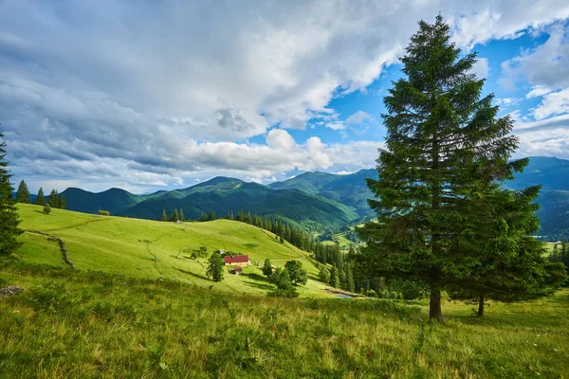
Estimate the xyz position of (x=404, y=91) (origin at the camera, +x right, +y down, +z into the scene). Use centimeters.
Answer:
(758, -620, 1480)

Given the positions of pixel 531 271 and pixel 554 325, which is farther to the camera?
pixel 554 325

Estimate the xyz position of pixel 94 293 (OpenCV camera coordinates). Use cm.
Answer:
(-775, 423, 955)

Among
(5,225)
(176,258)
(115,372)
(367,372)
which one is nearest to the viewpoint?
(115,372)

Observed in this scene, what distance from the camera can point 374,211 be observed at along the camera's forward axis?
15359mm

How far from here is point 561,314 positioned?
24.5m

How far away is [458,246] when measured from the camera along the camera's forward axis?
1241 cm

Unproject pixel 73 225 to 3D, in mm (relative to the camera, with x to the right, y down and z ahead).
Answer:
(-69580, 11727, 77312)

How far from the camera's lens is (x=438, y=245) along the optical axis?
41.8 feet

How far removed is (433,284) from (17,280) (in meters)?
19.6

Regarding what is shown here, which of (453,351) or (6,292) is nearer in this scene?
(453,351)

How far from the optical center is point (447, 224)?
12.2m

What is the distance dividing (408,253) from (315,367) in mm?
9772

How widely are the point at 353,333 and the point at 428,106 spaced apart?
45.6 feet

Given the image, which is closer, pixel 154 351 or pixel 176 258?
pixel 154 351

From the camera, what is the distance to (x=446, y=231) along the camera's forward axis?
1271 cm

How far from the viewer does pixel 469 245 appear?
38.1ft

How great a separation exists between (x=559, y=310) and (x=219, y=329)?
129 feet

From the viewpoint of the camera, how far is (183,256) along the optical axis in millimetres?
79875

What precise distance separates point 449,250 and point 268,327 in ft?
35.1

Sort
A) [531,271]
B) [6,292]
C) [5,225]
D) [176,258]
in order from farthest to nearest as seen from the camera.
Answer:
[176,258], [5,225], [531,271], [6,292]

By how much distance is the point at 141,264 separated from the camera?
4684 centimetres

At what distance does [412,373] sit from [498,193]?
11.6m
